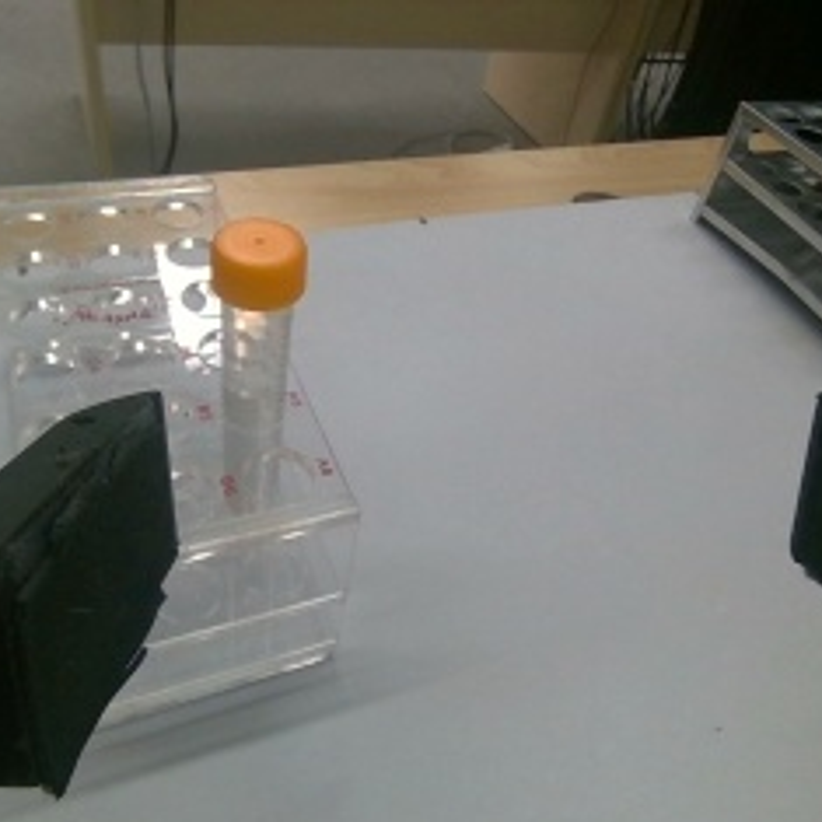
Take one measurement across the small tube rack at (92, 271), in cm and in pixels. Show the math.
True size ≈ 17.1 cm
Edges: (93, 184), (253, 681)
Apparent size = √((253 - 93)² + (681 - 184)²) = 522 px
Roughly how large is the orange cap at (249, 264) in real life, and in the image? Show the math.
True size ≈ 2.0 cm
Edges: (211, 264), (306, 264)
Apparent size = 306 - 211 = 95 px
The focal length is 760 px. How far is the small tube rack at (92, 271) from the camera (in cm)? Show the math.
Distance from the camera = focal length × true size / apparent size = 760 × 17.1 / 522 = 24.9 cm
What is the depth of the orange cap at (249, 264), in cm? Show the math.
Distance from the camera = focal length × true size / apparent size = 760 × 2.0 / 95 = 16.0 cm
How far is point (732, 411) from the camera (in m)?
0.341
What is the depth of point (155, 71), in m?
1.767
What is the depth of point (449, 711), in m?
0.224
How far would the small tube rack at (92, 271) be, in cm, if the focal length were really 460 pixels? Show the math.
Distance from the camera = focal length × true size / apparent size = 460 × 17.1 / 522 = 15.1 cm
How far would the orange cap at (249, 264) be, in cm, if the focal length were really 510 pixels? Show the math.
Distance from the camera = focal length × true size / apparent size = 510 × 2.0 / 95 = 10.7 cm
